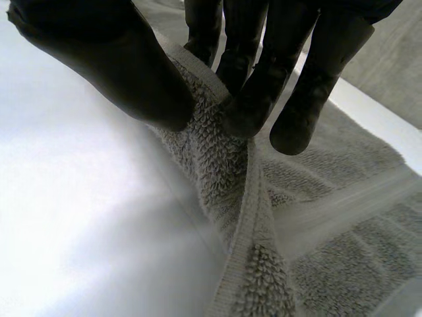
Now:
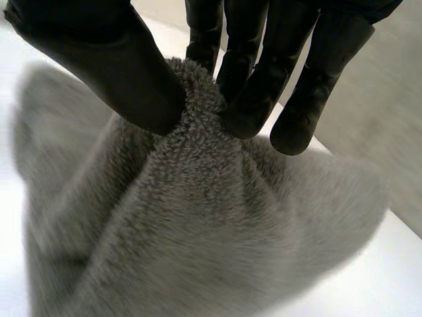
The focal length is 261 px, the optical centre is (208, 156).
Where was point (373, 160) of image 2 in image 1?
[407, 87]
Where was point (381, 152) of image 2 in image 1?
[416, 75]
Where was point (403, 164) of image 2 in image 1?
out of view
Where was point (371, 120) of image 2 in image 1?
[401, 40]
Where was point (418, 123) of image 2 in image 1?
out of view
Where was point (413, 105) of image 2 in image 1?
out of view
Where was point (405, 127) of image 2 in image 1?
out of view
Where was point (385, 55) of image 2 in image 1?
out of view
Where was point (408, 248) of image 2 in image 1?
out of view
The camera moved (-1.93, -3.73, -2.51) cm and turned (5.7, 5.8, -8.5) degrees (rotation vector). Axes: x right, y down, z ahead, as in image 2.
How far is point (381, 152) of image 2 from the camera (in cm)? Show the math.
Same point in image 1: (416, 75)
Lens distortion: small
Without the rotation = (416, 75) rotated by (-5.7, -5.8, 8.5) degrees = (379, 134)
Disparity in y = 134 - 152 = -18 px
Pixels from centre = 134 - 156 = -22 px
Depth = (focal length · move down - pixels from centre · move ahead) / disparity = (261 · (-3.73) - (-22) · (-2.51)) / (-18) = (-973.53 - 55.22) / (-18) = -1028.75 / (-18) = 57.2 cm
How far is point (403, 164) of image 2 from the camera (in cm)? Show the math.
Same point in image 1: out of view, so can't triangulate
Depth ≈ 53.4 cm
